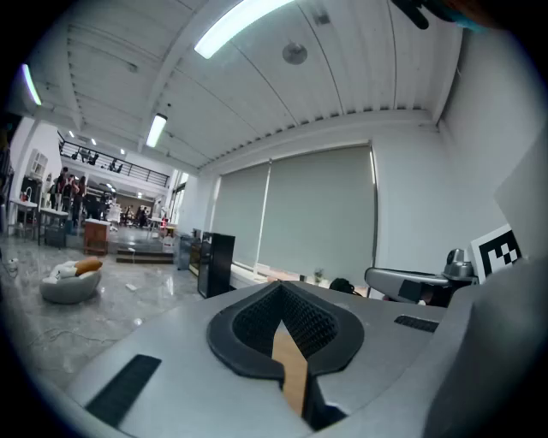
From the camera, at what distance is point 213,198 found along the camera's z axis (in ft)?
10.465

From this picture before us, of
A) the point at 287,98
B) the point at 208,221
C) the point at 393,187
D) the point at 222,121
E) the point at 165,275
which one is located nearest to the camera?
the point at 393,187

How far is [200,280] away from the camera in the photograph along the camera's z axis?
5.767ft

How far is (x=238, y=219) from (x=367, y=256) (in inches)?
91.16

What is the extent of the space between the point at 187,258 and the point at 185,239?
1.490 feet

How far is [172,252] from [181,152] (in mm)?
2702

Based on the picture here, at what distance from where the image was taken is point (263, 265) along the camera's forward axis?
2088mm

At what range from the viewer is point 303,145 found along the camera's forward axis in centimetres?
186.9

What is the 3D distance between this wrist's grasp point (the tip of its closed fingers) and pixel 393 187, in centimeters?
171.5

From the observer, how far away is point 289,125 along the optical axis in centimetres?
182.1

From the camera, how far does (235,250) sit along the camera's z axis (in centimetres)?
251.4

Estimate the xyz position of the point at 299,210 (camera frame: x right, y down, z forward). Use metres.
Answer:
(0.323, -0.096, 1.904)

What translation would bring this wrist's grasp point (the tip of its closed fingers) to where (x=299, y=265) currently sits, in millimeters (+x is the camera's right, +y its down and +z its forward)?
(300, 635, 1649)

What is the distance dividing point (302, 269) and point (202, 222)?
272.8 centimetres

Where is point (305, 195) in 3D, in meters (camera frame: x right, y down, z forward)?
(0.412, -0.327, 1.889)

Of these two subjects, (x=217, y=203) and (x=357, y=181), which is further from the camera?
(x=217, y=203)

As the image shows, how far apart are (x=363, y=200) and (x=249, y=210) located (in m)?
1.918

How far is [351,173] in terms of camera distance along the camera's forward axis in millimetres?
1566

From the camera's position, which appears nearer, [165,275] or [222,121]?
[222,121]

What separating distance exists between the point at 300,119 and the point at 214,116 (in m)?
1.375

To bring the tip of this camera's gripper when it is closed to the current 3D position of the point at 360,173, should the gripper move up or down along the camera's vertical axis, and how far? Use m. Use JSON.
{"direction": "up", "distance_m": 0.642}

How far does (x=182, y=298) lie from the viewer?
145.7cm

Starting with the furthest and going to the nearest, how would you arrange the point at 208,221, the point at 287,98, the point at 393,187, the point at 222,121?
the point at 208,221
the point at 222,121
the point at 287,98
the point at 393,187

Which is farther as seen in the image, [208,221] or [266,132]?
[208,221]

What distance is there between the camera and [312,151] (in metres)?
1.904

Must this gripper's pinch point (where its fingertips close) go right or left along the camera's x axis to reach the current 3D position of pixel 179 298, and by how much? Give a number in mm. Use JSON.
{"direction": "left", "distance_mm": 1451}

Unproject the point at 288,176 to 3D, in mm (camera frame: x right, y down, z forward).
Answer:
(177, -686, 2112)
